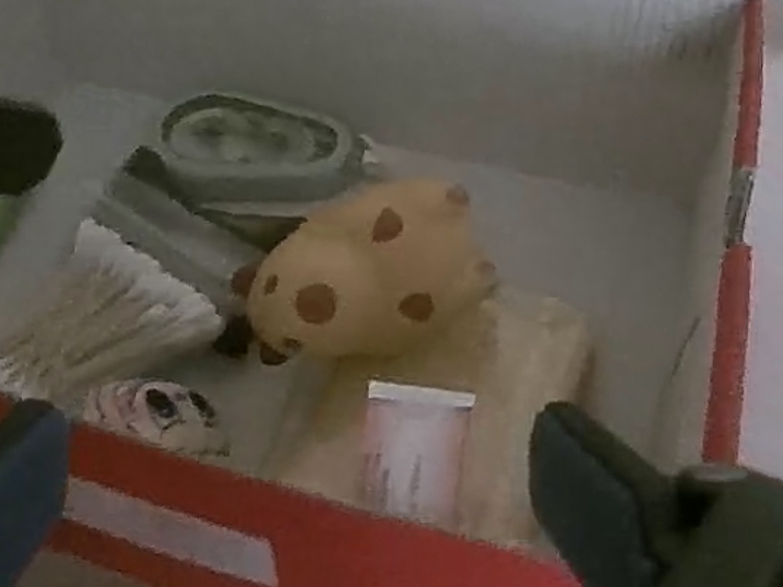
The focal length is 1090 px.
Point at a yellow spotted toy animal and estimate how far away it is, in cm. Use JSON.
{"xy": [372, 283], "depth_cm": 31.6}
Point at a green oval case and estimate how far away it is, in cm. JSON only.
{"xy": [255, 136], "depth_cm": 42.8}
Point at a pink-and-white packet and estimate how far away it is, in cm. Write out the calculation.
Pixel: (416, 444)
Edges: (363, 444), (462, 461)
Apparent size = sqrt((462 - 363)^2 + (461 - 444)^2) = 100 px
Real size: about 2.7 cm
Depth = focal length * real size / apparent size = 1090 * 2.7 / 100 = 29.4 cm
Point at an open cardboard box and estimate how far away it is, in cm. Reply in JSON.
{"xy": [372, 554], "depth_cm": 23.2}
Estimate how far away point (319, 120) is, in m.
0.43
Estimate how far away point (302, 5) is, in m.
0.40
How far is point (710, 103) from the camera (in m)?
0.37
